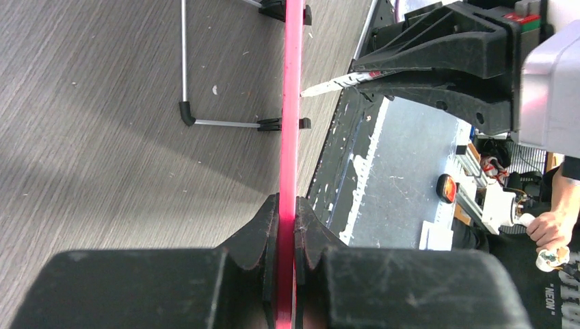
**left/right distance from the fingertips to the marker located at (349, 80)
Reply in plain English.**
About 5.2 cm right.

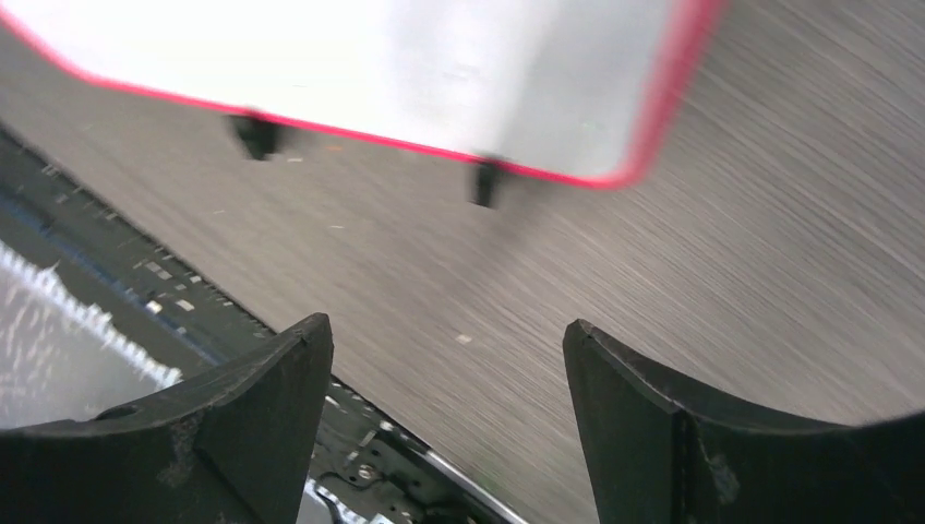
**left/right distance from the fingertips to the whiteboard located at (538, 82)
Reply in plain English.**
About 3.3 cm right.

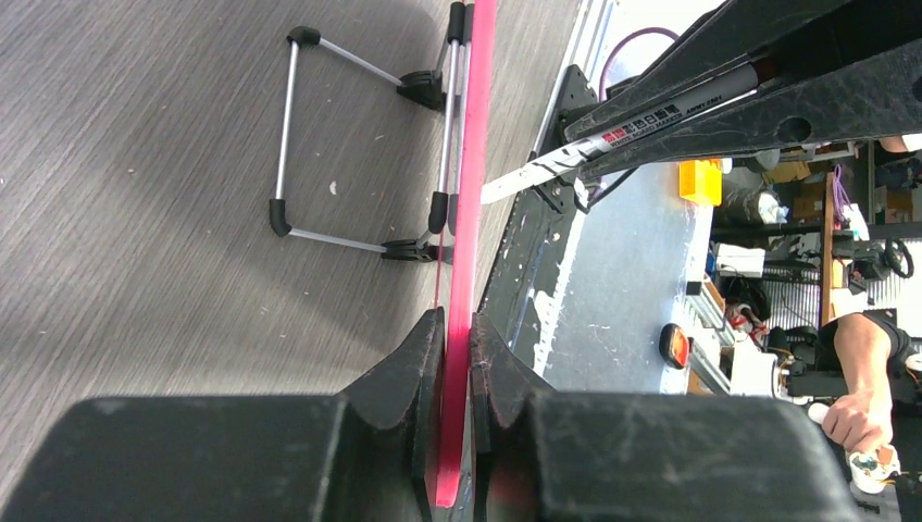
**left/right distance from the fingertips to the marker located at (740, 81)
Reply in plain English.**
About 10.3 cm right.

